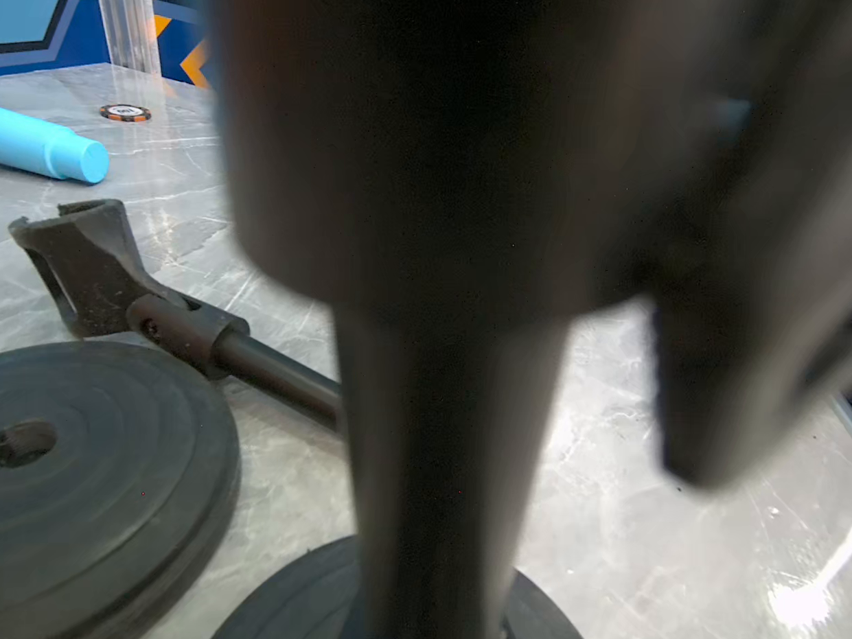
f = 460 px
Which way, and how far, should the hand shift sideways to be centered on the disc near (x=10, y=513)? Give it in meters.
left by 0.107
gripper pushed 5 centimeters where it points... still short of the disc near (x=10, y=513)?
no
